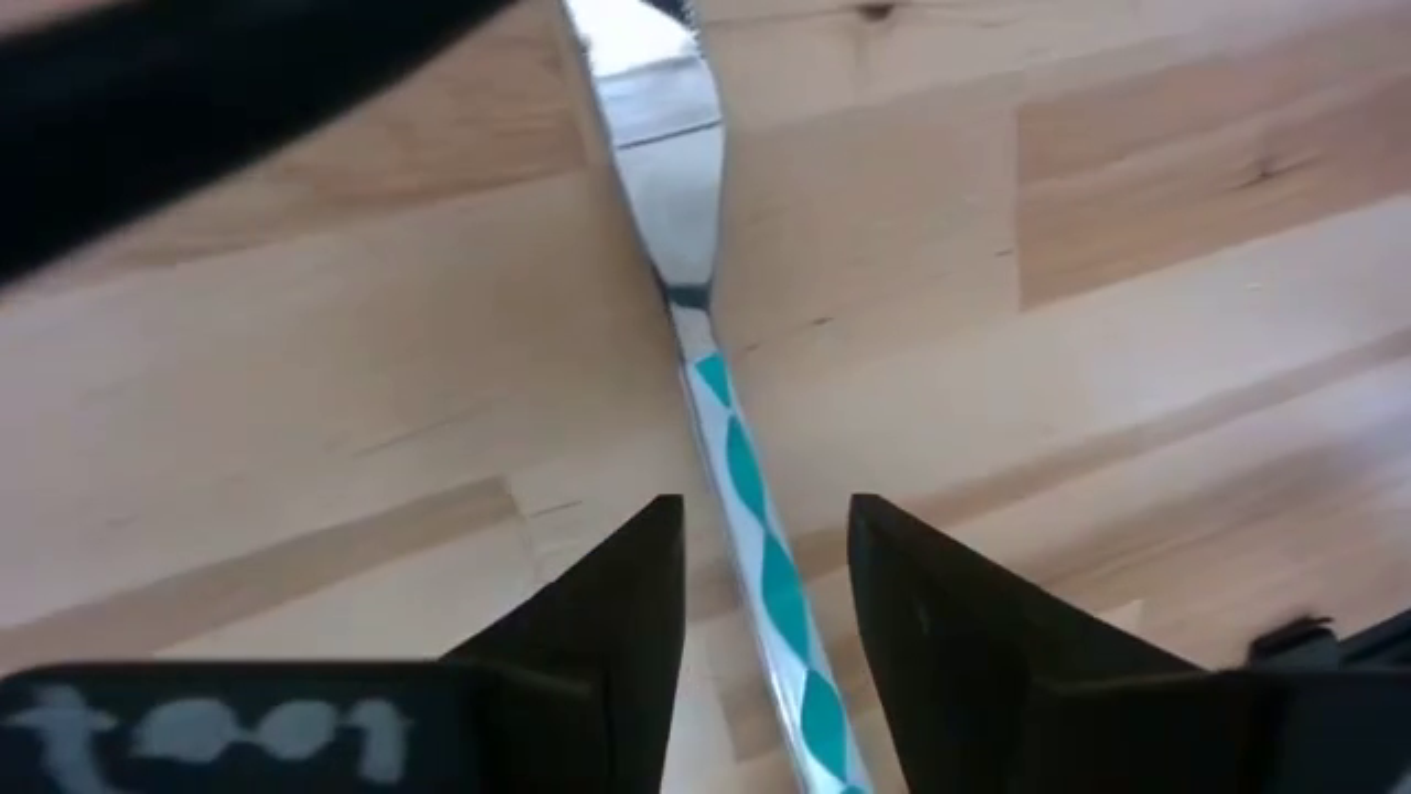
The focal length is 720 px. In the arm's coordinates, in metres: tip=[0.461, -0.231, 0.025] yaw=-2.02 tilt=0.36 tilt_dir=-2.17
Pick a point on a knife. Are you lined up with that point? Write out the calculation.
Knife: at (739, 473)
Spot straight below the gripper: (737, 481)
Gap right in the image ≈ 0.000 m
Gap up in the image ≈ 0.001 m
Image right, in the arm's axes = (cos(yaw), sin(yaw)) = (cos(-2.02), sin(-2.02)) = (-0.434, -0.901)
Image up, in the arm's axes = (-sin(yaw), cos(yaw)) = (0.901, -0.434)
Move = gap right * image right + gap up * image up = 0.000 * (-0.434, -0.901) + 0.001 * (0.901, -0.434) = (0.001, 0.000) m
Target = tip + move = (0.461, -0.231) + (0.001, 0.000) = (0.462, -0.231) m
Length of the move = sqrt(0.001^2 + 0.000^2) = 0.001 m
Lined up (within 0.02 m)? 0.001 < 0.02, so yes
